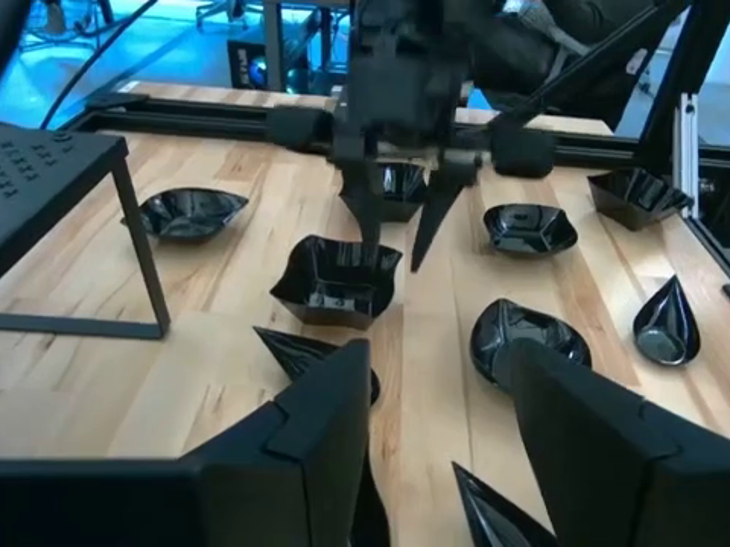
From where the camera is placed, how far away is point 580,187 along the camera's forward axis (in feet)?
1.931

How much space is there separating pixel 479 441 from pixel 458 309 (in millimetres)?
126

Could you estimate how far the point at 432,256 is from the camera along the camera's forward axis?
1.525 ft

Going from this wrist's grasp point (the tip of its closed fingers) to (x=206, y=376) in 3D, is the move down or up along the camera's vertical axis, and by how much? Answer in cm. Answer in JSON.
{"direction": "down", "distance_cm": 5.0}

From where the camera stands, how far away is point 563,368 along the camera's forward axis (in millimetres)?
85

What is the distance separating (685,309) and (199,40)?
3.976m

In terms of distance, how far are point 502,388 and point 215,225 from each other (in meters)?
0.294

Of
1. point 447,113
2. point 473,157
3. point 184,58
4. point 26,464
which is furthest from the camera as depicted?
point 184,58

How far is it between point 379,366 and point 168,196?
10.93 inches

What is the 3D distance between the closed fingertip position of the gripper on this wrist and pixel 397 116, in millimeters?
186

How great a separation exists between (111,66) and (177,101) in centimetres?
308.8

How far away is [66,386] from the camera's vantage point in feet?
1.101

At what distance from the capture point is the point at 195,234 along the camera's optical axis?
1.510ft

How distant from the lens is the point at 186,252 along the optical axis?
1.495 feet

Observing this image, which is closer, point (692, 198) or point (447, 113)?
point (447, 113)

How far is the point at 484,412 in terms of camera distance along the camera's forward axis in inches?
12.84

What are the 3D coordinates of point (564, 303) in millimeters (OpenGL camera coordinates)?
(175, -26, -418)

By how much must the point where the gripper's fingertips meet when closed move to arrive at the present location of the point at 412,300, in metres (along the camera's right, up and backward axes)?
(0.023, -0.002, -0.305)

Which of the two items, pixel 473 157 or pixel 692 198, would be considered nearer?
pixel 473 157

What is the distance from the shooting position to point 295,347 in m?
0.344

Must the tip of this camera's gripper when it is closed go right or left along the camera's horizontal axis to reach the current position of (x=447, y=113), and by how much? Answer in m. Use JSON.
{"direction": "right", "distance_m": 0.029}

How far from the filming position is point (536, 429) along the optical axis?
89 millimetres

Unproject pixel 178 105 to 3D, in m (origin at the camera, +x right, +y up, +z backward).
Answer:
(-0.254, 0.230, -0.694)

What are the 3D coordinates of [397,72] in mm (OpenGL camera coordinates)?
(17, 105, -256)

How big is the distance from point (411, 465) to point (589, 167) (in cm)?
50.0

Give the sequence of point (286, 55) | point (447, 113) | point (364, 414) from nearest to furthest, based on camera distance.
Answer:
point (364, 414), point (447, 113), point (286, 55)

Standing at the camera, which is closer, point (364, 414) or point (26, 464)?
point (26, 464)
